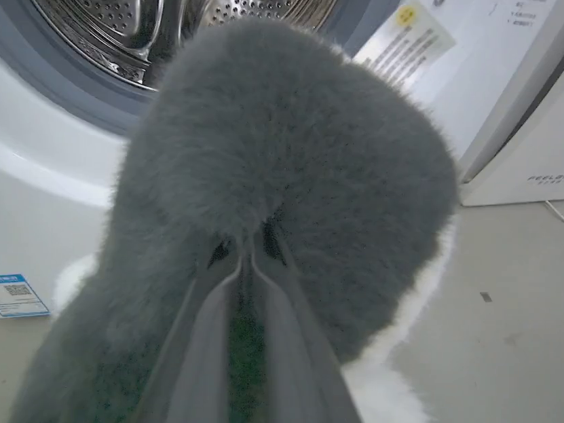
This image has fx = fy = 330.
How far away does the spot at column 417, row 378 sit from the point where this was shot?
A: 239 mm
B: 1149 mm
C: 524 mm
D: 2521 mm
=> C: 524 mm
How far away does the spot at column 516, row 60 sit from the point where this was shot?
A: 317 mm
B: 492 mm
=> A: 317 mm
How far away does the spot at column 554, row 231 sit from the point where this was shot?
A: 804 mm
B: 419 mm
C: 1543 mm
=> A: 804 mm
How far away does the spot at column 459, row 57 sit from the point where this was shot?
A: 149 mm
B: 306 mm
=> B: 306 mm
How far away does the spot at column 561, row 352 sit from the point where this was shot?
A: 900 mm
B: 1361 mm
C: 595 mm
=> C: 595 mm
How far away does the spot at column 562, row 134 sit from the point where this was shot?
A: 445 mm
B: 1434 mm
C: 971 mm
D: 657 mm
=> D: 657 mm
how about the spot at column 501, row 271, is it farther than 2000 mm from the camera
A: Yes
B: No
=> B: No
